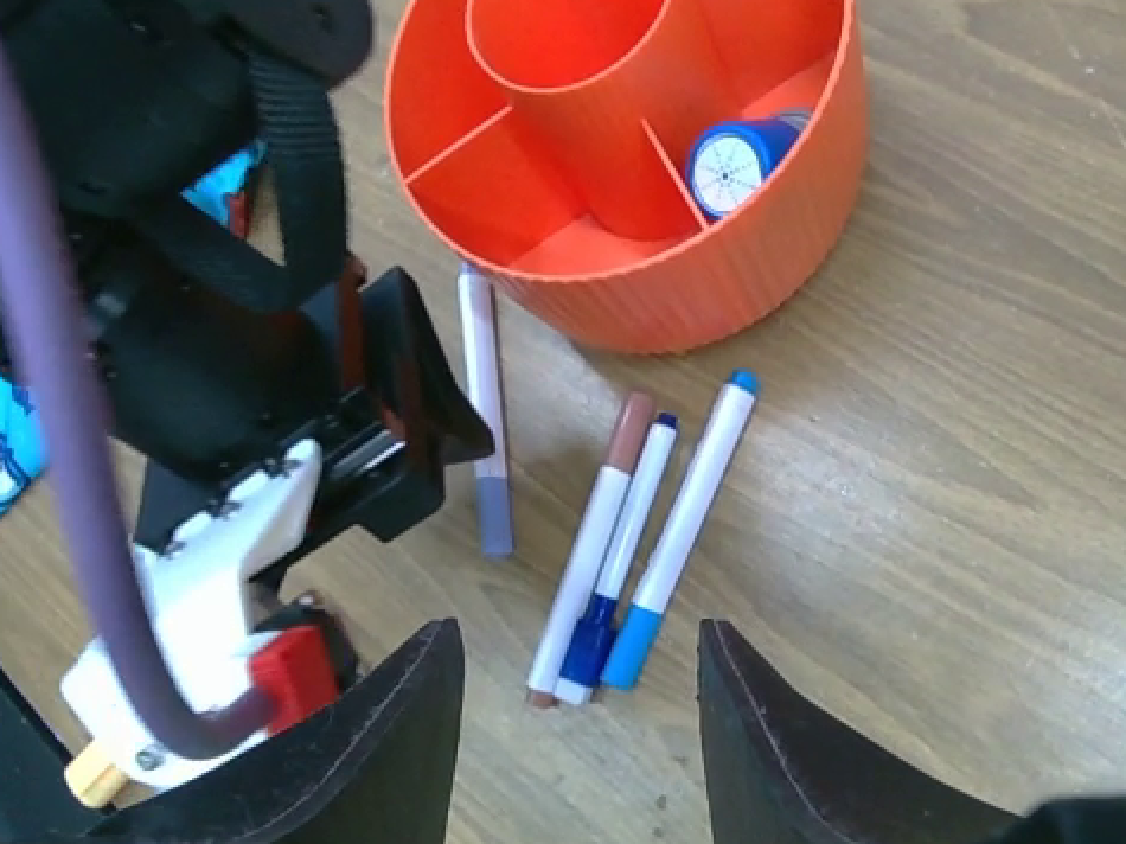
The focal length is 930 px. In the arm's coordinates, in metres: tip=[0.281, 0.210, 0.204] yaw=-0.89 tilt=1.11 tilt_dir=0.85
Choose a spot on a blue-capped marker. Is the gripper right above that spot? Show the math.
Blue-capped marker: pixel (738, 397)
Where the gripper would land: (782, 683)
Gap right in the picture ~ -0.007 m
Gap up in the picture ~ 0.101 m
Picture right, in the arm's axes = (cos(yaw), sin(yaw)) = (cos(-0.89), sin(-0.89)) = (0.629, -0.777)
Picture up, in the arm's axes = (-sin(yaw), cos(yaw)) = (0.777, 0.629)
Move = gap right * picture right + gap up * picture up = -0.007 * (0.629, -0.777) + 0.101 * (0.777, 0.629) = (0.074, 0.069) m
Target = tip + move = (0.281, 0.210) + (0.074, 0.069) = (0.355, 0.279) m
Length of the move = sqrt(0.074**2 + 0.069**2) = 0.101 m
Lined up (within 0.02 m)? 0.101 >= 0.02, so no
